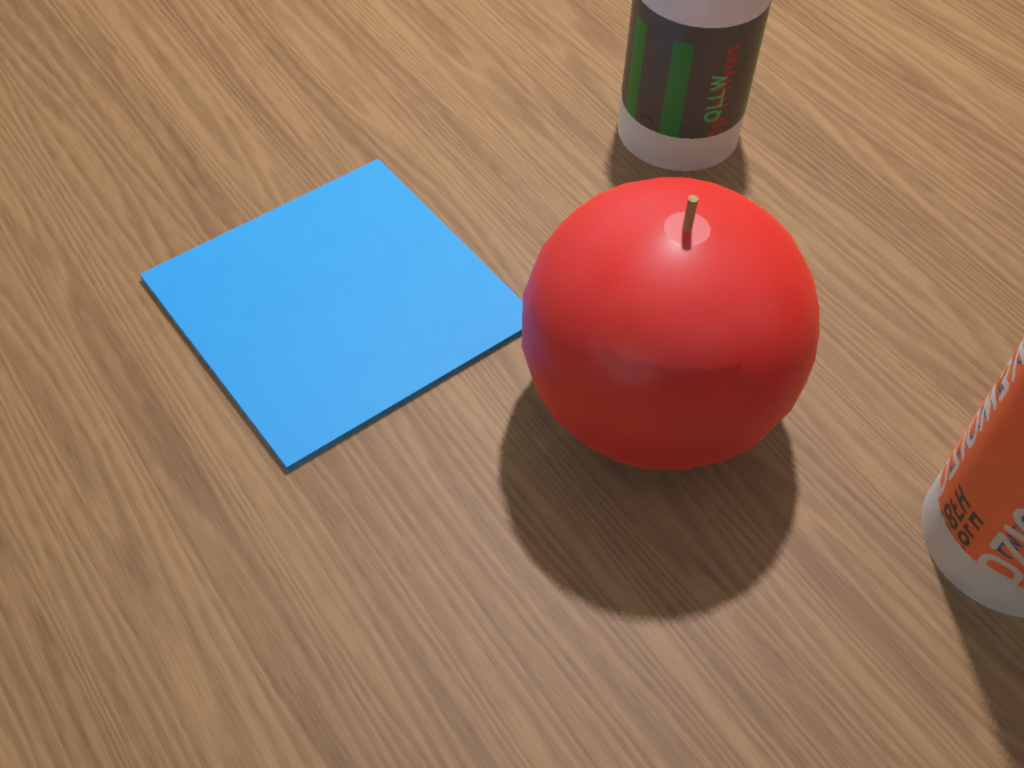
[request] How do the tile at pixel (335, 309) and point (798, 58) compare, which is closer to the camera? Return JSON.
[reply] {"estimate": "tile at pixel (335, 309)"}
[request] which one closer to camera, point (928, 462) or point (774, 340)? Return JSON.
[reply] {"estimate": "point (774, 340)"}
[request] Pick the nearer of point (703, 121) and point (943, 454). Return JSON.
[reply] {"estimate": "point (943, 454)"}
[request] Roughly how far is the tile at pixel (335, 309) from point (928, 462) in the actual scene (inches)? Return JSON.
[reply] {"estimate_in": 7.4}
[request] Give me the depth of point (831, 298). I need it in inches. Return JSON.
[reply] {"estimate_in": 14.3}
